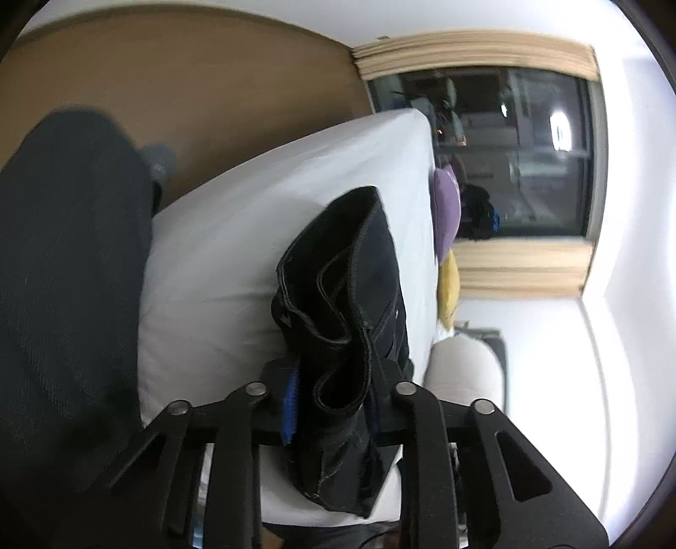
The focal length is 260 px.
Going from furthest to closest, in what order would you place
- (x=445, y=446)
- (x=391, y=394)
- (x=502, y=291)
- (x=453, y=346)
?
(x=502, y=291) → (x=453, y=346) → (x=391, y=394) → (x=445, y=446)

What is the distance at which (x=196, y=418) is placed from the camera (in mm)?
64

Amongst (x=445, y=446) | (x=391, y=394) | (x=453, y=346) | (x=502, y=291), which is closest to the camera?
(x=445, y=446)

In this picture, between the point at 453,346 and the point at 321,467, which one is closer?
the point at 321,467

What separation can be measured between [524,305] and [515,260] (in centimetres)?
71.1

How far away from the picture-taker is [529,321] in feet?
9.10

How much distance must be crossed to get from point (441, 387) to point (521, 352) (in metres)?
2.40

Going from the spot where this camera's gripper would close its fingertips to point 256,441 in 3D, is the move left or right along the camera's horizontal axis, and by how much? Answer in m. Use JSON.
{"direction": "left", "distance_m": 0.023}

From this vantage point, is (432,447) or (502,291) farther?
(502,291)

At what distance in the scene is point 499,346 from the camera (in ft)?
8.66

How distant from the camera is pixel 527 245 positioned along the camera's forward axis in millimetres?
2688

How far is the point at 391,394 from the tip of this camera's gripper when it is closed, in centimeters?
5.5

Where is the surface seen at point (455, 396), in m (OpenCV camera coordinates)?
(0.528, 0.515, 0.957)

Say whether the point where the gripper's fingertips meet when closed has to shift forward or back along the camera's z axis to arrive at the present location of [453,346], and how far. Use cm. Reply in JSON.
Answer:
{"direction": "forward", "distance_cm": 105.7}

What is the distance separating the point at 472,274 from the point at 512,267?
0.59 metres

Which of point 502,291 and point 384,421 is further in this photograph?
point 502,291

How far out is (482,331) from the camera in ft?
9.52

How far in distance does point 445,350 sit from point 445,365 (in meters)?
0.09

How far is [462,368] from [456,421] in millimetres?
1198

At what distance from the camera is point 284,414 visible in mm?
70

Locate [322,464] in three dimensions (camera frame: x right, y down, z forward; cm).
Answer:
(-0.5, 9.0, 10.2)

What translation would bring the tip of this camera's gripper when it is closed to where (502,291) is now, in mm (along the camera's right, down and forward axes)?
(2398, 166, 3005)

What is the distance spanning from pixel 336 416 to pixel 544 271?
387.7cm

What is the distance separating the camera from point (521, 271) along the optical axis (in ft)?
9.39

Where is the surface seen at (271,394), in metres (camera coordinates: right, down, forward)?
(-0.020, 0.038, 0.078)

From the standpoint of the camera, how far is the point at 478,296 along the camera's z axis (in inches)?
131.40

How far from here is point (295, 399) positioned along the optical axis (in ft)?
0.27
